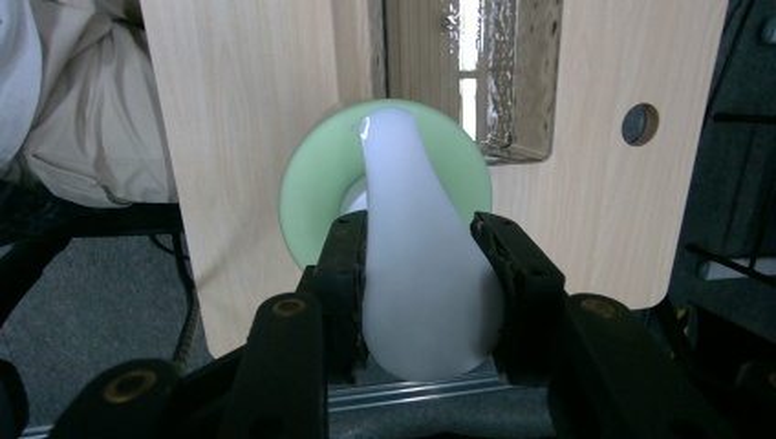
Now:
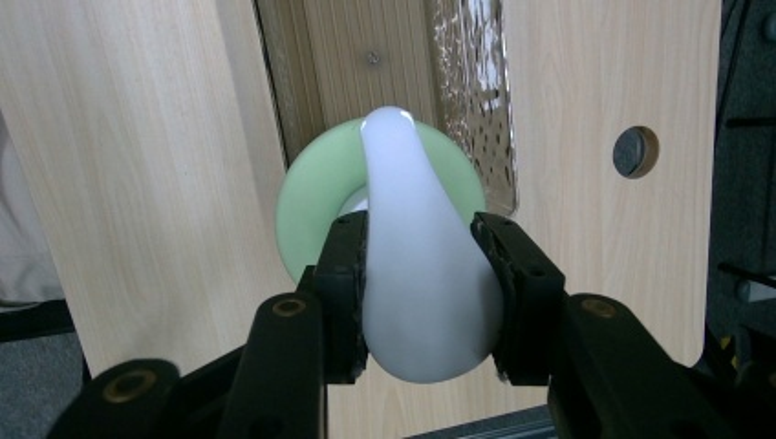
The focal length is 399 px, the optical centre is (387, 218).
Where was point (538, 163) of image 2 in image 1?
[563, 125]
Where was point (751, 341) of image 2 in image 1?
[698, 317]
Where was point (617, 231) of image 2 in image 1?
[616, 188]
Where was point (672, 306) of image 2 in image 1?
[649, 254]
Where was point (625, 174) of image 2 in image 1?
[629, 142]
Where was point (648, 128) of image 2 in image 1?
[653, 106]
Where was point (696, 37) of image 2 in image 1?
[702, 34]
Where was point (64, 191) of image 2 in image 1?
[188, 106]
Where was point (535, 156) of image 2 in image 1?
[561, 119]
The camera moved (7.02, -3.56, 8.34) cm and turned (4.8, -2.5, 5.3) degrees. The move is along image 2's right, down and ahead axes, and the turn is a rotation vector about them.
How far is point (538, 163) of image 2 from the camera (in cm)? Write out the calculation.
Same point in image 1: (563, 125)
Lens distortion: small
With the camera's turn undone = (563, 125) rotated by (-4.8, 2.5, -5.3) degrees = (573, 142)
Disparity in x = 573 - 538 = 35 px
Pixels from centre = 573 - 387 = 186 px
Depth = (focal length * move right - pixels from centre * move ahead) / disparity = (399 * 7.02 - 186 * 8.34) / 35 = (2800.98 - 1551.24) / 35 = 1249.74 / 35 = 35.7 cm
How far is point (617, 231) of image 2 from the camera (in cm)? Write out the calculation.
Same point in image 1: (616, 188)
Lens distortion: small
With the camera's turn undone = (616, 188) rotated by (-4.8, 2.5, -5.3) degrees = (636, 199)
Disparity in y = 199 - 231 = -32 px
Pixels from centre = 199 - 218 = -19 px
Depth = (focal length * move down - pixels from centre * move ahead) / disparity = (399 * (-3.56) - (-19) * 8.34) / (-32) = (-1420.44 - (-158.46)) / (-32) = -1261.98 / (-32) = 39.4 cm
